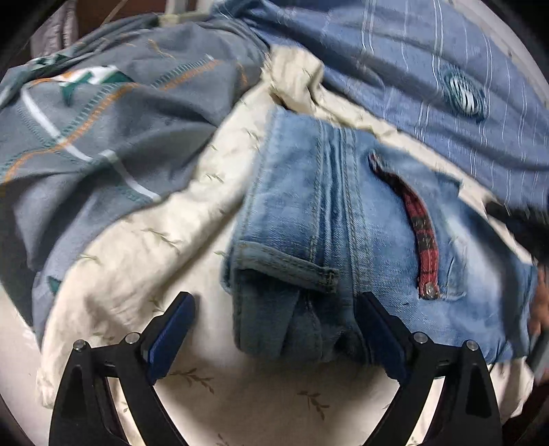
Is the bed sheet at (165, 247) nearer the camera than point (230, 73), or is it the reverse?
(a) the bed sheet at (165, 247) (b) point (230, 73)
a
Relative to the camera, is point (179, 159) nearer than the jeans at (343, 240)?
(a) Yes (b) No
b
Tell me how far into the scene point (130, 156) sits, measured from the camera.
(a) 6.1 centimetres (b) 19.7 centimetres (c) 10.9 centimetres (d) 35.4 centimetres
c
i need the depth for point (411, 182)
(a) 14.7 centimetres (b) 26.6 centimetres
a
